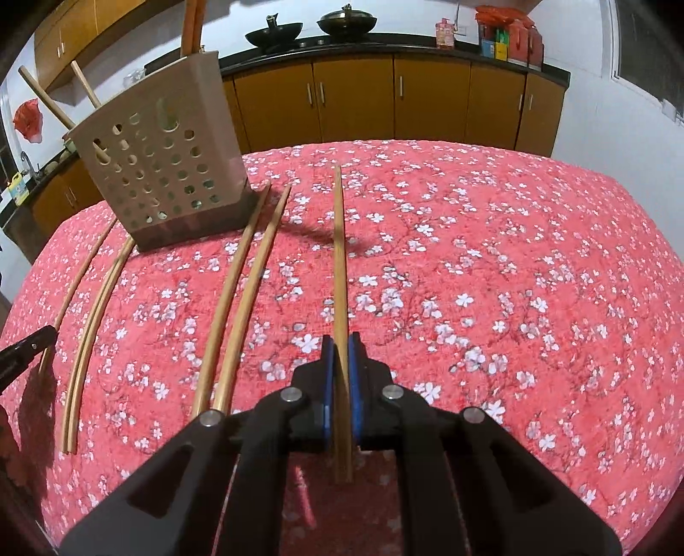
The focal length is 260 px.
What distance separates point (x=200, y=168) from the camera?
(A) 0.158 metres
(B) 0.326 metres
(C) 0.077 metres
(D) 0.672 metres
A
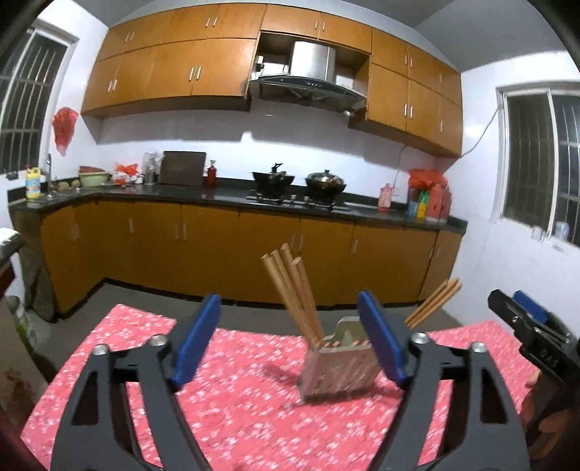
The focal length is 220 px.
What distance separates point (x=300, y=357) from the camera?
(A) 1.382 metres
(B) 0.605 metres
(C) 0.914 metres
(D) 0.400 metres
D
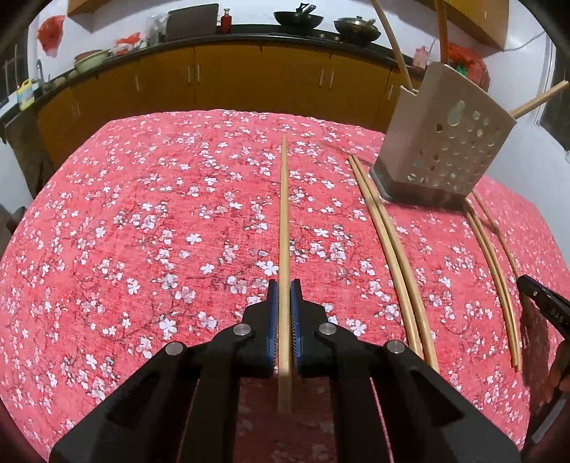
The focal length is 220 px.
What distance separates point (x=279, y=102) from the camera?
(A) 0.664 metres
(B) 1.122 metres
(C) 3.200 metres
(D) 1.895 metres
B
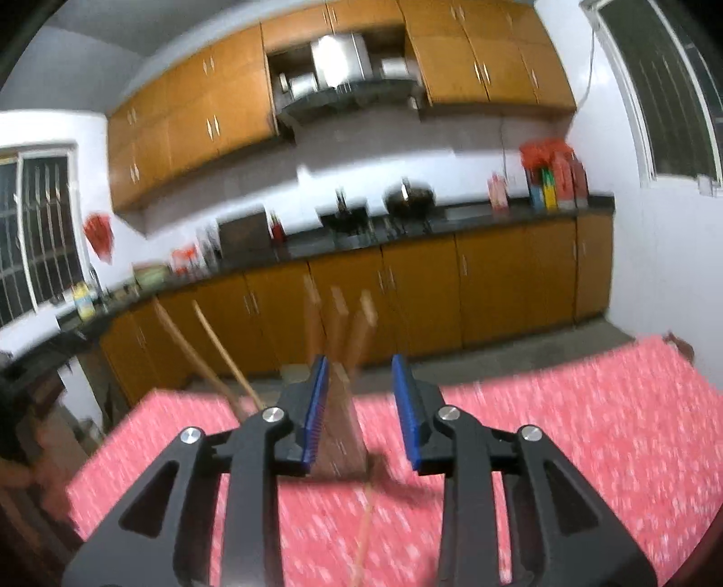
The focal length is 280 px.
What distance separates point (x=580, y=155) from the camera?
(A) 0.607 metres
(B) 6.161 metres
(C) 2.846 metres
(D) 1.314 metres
D
